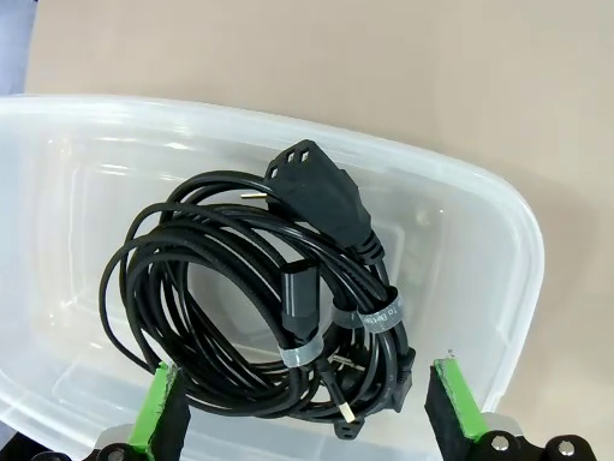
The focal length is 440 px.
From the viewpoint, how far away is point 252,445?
260 millimetres

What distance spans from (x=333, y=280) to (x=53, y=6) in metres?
0.307

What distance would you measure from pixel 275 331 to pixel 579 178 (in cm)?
22.0

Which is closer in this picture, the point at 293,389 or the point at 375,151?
the point at 375,151

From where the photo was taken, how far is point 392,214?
27.5 cm

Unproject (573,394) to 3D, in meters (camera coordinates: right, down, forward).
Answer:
(0.213, 0.127, 0.284)

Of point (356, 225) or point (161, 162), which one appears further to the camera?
point (161, 162)

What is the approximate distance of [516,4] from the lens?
23.2cm

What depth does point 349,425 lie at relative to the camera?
236mm

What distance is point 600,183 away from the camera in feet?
0.814

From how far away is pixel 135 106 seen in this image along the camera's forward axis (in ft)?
0.582

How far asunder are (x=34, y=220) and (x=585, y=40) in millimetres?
420

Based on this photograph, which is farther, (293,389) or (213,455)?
(213,455)

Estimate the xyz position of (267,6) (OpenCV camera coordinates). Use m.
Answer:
(-0.026, -0.146, 0.257)

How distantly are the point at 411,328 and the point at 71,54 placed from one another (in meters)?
0.325

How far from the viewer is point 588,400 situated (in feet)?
0.930

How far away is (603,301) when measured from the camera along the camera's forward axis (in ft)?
0.870

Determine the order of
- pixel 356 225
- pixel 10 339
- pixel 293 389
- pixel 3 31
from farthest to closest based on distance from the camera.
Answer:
pixel 3 31, pixel 10 339, pixel 293 389, pixel 356 225

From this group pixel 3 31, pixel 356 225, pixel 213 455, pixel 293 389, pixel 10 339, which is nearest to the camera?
pixel 356 225

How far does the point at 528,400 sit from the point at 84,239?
369mm

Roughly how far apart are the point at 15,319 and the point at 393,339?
11.19 inches

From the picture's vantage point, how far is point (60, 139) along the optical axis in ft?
0.961

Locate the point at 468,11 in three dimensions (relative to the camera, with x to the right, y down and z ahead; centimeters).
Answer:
(10.1, -14.0, 23.9)
